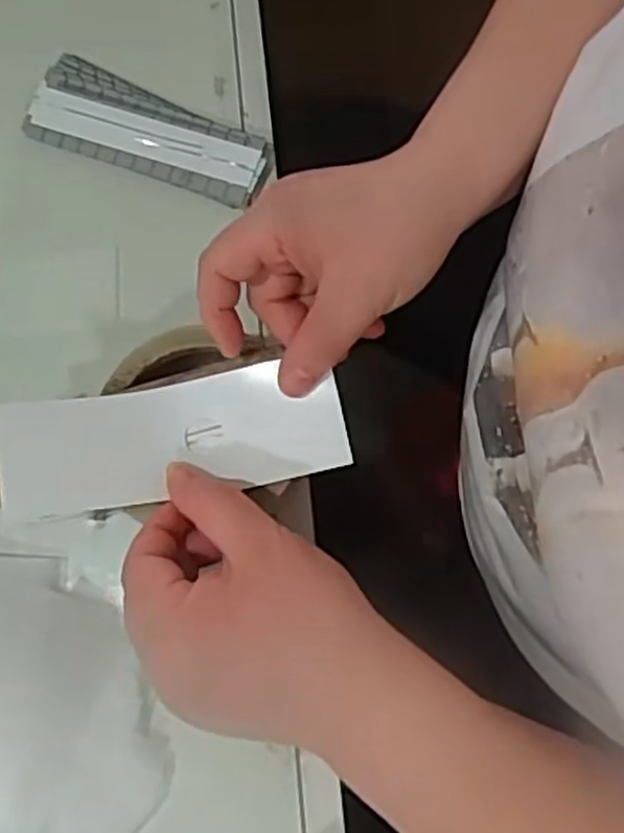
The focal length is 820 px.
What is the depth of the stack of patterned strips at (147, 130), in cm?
44.6
